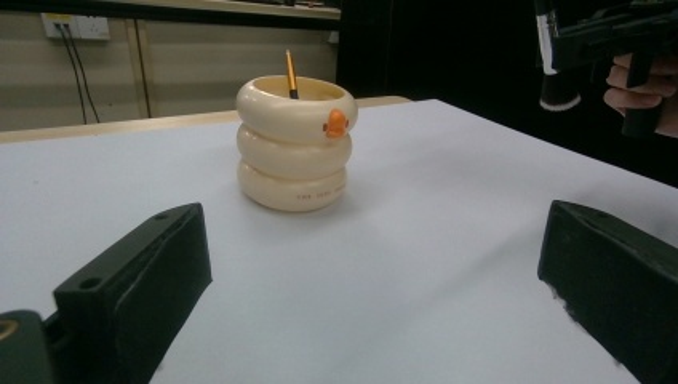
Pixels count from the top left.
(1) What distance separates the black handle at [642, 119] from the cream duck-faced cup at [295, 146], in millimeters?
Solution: About 303mm
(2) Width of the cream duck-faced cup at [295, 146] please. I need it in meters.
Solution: About 0.096m
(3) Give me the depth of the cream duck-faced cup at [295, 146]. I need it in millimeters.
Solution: About 273mm
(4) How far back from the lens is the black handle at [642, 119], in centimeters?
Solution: About 30.2cm
